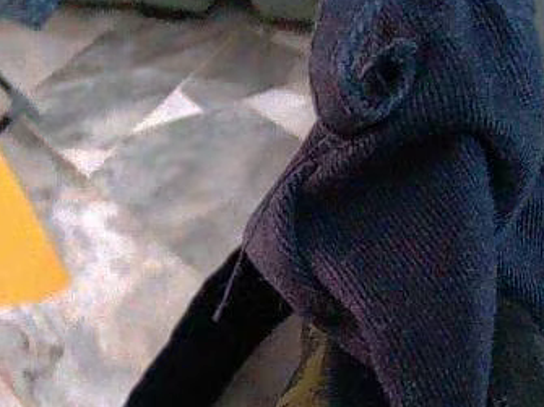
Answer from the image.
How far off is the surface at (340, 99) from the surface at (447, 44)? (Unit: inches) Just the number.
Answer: 0.5
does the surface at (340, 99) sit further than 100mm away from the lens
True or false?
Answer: False.
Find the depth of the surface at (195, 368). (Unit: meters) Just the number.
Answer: 0.119
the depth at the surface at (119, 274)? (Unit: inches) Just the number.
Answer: 42.1
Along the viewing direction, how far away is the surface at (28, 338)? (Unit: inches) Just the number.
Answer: 40.5
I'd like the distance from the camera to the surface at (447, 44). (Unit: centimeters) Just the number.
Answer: 7.0
